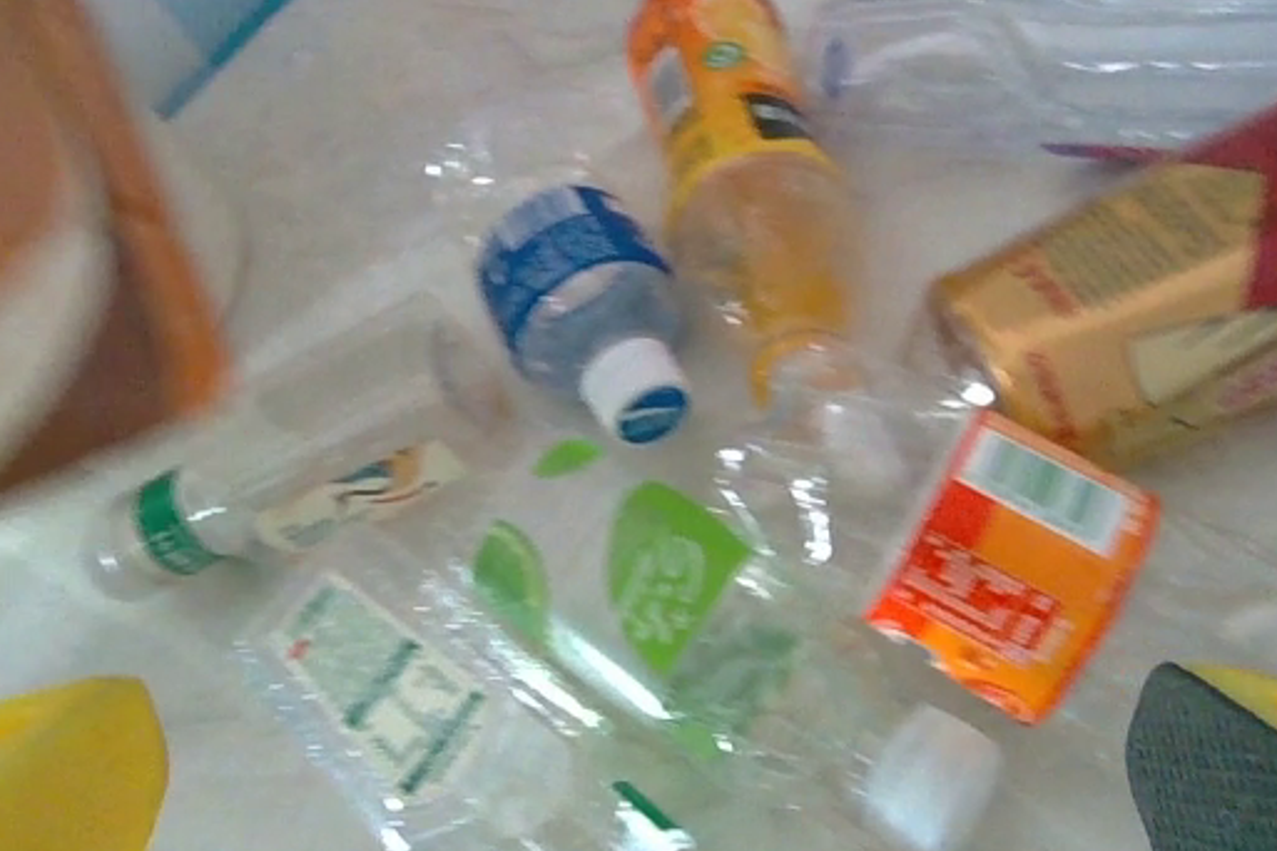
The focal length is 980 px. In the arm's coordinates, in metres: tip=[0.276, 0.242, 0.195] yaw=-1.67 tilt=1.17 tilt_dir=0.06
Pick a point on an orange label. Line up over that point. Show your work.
Orange label: pixel (1021, 561)
Where the gripper would land: below the image
Offset right in the image ≈ 0.041 m
Offset up in the image ≈ 0.061 m
Image right, in the arm's axes = (cos(yaw), sin(yaw)) = (cos(-1.67), sin(-1.67)) = (-0.099, -0.995)
Image up, in the arm's axes = (-sin(yaw), cos(yaw)) = (0.995, -0.099)
Move = offset right * image right + offset up * image up = 0.041 * (-0.099, -0.995) + 0.061 * (0.995, -0.099) = (0.057, -0.047) m
New position = tip + move = (0.276, 0.242) + (0.057, -0.047) = (0.333, 0.195) m
Distance to move = sqrt(0.057^2 + (-0.047)^2) = 0.074 m
Lined up before the move (within 0.02 m)? 0.074 >= 0.02, so no
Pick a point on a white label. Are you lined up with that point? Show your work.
White label: pixel (406, 705)
Where the gripper would land: below the image
Offset right in the image ≈ -0.112 m
Offset up in the image ≈ 0.058 m
Image right, in the arm's axes = (cos(yaw), sin(yaw)) = (cos(-1.67), sin(-1.67)) = (-0.099, -0.995)
Image up, in the arm's axes = (-sin(yaw), cos(yaw)) = (0.995, -0.099)
Move = offset right * image right + offset up * image up = -0.112 * (-0.099, -0.995) + 0.058 * (0.995, -0.099) = (0.069, 0.106) m
New position = tip + move = (0.276, 0.242) + (0.069, 0.106) = (0.345, 0.348) m
Distance to move = sqrt(0.069^2 + 0.106^2) = 0.126 m
Lined up (within 0.02 m)? 0.126 >= 0.02, so no
